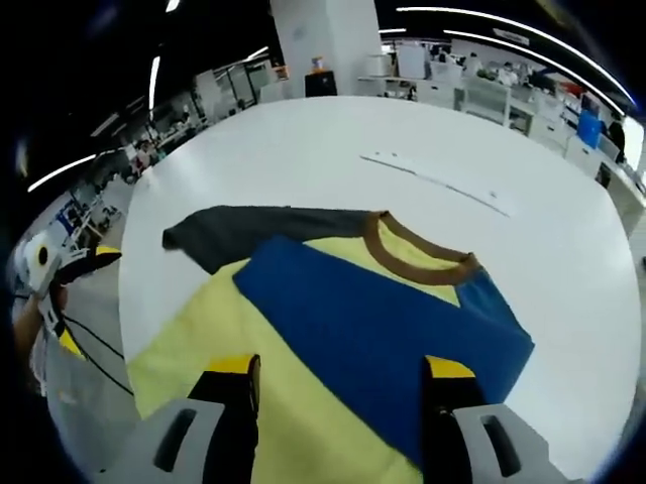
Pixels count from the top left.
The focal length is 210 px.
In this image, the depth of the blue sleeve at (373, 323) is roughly 18.4 cm.
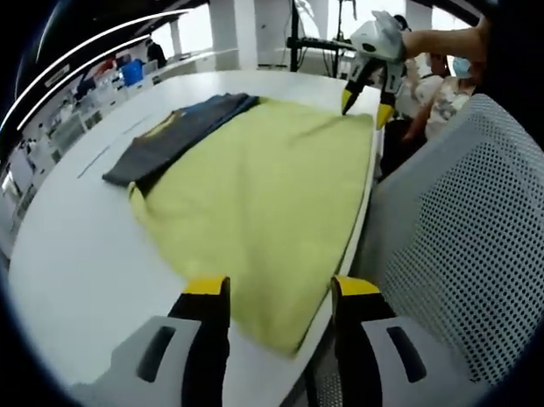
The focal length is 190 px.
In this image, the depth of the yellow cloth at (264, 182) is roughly 20.0 cm.
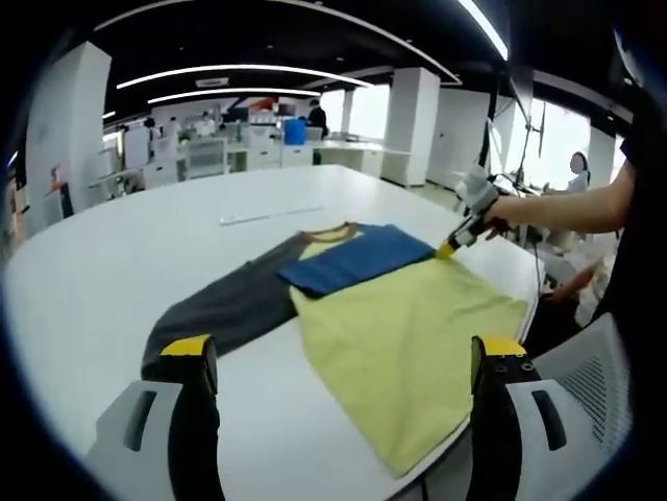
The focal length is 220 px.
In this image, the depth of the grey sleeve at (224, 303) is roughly 26.6 cm.
